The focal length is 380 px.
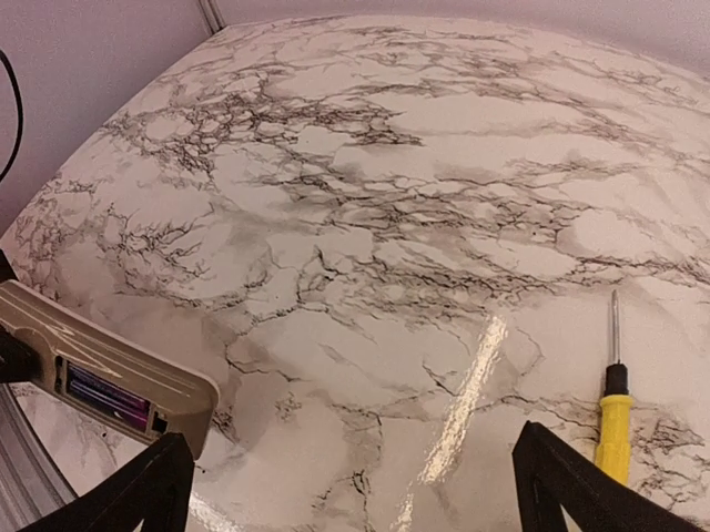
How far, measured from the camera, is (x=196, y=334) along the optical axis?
252mm

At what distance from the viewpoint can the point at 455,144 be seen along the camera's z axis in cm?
30.9

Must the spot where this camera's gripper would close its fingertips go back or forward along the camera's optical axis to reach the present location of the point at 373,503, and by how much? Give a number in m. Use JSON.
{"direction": "forward", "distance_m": 0.076}

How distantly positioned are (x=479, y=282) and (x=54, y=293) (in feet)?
1.29

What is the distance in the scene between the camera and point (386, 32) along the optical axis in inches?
18.98

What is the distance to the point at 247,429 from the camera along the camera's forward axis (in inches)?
8.12

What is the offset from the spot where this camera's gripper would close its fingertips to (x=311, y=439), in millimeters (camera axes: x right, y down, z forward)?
(-22, 46, 103)

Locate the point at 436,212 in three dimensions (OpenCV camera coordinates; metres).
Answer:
(0.065, -0.037, 0.271)

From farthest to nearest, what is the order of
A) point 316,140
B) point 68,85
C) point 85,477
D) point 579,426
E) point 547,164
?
point 68,85, point 316,140, point 547,164, point 85,477, point 579,426

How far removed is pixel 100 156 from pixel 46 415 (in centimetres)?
37.5

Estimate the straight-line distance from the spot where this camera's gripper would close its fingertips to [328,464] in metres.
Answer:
0.11

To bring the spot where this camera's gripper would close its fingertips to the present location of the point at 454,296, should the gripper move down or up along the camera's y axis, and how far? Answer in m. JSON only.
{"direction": "up", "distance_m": 0.031}

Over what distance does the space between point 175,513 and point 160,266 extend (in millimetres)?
255

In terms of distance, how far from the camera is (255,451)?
19.7 cm

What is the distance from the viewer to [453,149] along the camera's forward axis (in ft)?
1.01

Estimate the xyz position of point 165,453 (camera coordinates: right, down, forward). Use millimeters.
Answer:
(-45, 48, 81)

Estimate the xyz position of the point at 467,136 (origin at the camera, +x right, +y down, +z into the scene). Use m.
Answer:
(0.106, -0.111, 0.313)

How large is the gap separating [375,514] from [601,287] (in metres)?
0.19

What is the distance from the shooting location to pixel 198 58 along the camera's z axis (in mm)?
598

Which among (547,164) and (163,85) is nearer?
(547,164)

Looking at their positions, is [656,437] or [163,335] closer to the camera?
[656,437]

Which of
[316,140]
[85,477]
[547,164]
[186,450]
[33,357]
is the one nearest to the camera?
[186,450]

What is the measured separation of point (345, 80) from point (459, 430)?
38.3cm

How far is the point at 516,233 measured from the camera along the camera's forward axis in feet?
0.81

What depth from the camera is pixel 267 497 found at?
7.13 inches

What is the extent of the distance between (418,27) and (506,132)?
0.942 feet

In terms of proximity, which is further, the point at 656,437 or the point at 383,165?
the point at 383,165
